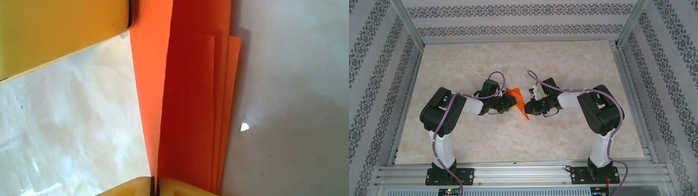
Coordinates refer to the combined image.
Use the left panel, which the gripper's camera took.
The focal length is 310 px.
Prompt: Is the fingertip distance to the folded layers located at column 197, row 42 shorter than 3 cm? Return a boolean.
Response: false

